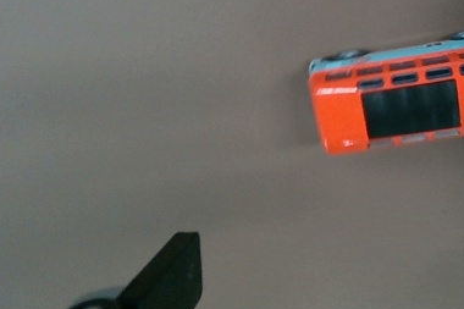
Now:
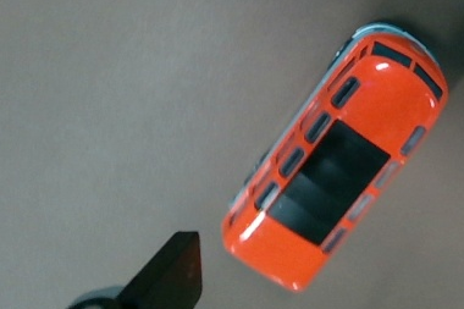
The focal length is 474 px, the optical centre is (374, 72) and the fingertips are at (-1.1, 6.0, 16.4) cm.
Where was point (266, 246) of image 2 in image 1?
[339, 108]
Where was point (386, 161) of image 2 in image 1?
[455, 127]
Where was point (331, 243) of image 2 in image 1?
[376, 143]
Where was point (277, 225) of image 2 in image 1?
[360, 105]
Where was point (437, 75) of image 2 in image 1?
out of view
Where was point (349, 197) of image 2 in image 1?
[417, 128]
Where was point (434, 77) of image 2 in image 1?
out of view
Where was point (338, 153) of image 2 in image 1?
[437, 98]
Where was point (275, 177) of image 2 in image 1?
[385, 78]
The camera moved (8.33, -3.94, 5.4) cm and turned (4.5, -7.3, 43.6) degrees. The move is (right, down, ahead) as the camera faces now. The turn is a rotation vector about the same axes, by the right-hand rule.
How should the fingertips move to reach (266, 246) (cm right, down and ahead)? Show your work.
In image 1: (339, 108)
Lens distortion: small
With the camera's turn undone = (339, 108) rotated by (-4.5, 7.3, -43.6) degrees = (442, 135)
Parallax in x = 442 - 266 = 176 px
Pixels from centre = 442 - 374 = 68 px
Depth = (focal length * move right - pixels from centre * move ahead) / parallax = (474 * 8.33 - 68 * 5.4) / 176 = (3948.42 - 367.2) / 176 = 3581.22 / 176 = 20.3 cm
Right of the camera = (x - centre x) * depth / focal length = (266 - 374) * 20.3 / 474 = -4.6 cm
Down from the camera = (y - centre y) * depth / focal length = (246 - 72) * 20.3 / 474 = 7.5 cm
Offset = (right, down, depth) - fingertips = (-4.6, 7.5, 20.3) - (-1.1, 6.0, 16.4) = (-3.5, 1.5, 3.9) cm
Between the fingers? no
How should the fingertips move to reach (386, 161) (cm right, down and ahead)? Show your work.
In image 1: (455, 127)
Lens distortion: small
With the camera's turn undone = (455, 127) rotated by (-4.5, 7.3, -43.6) degrees = (544, 67)
Parallax in x = 544 - 386 = 158 px
Pixels from centre = 544 - 374 = 170 px
Depth = (focal length * move right - pixels from centre * move ahead) / parallax = (474 * 8.33 - 170 * 5.4) / 158 = (3948.42 - 918) / 158 = 3030.42 / 158 = 19.2 cm
Right of the camera = (x - centre x) * depth / focal length = (386 - 374) * 19.2 / 474 = 0.5 cm
Down from the camera = (y - centre y) * depth / focal length = (161 - 72) * 19.2 / 474 = 3.6 cm
Offset = (right, down, depth) - fingertips = (0.5, 3.6, 19.2) - (-1.1, 6.0, 16.4) = (1.6, -2.4, 2.8) cm
Between the fingers? no
